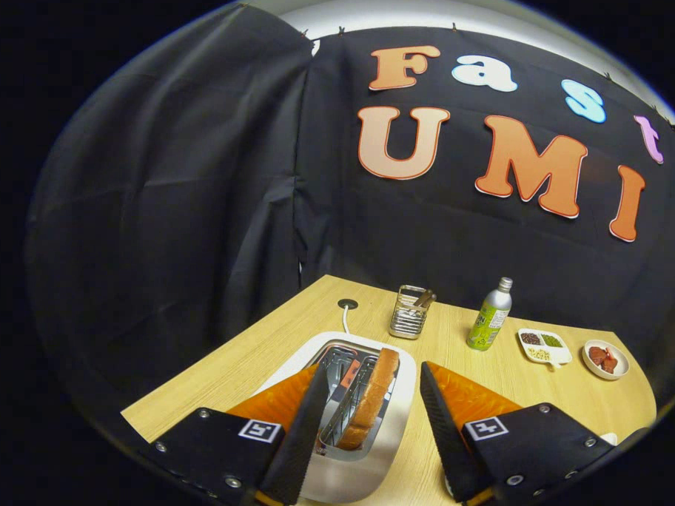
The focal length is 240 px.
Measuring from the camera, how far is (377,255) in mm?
891

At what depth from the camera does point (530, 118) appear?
461 millimetres

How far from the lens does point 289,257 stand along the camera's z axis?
0.977 m

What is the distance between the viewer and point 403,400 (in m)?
0.163

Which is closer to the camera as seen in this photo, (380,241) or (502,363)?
(502,363)

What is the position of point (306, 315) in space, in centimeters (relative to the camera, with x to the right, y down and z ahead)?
(-8.0, 17.2, 56.9)

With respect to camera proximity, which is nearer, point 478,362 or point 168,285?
point 478,362

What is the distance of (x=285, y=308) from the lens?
597 mm

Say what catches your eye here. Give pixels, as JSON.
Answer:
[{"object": "toaster", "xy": [368, 464]}]

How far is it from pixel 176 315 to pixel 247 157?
61.6 centimetres

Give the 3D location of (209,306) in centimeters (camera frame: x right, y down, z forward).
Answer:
(-44.3, 19.6, 72.4)

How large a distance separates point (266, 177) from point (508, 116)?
0.860m

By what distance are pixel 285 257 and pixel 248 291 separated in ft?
0.706

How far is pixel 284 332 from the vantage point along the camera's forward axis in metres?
0.495

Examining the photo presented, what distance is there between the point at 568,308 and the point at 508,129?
734 millimetres

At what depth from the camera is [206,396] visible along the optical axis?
280 millimetres

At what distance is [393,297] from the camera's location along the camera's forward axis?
0.711 meters

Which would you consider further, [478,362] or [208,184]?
[208,184]
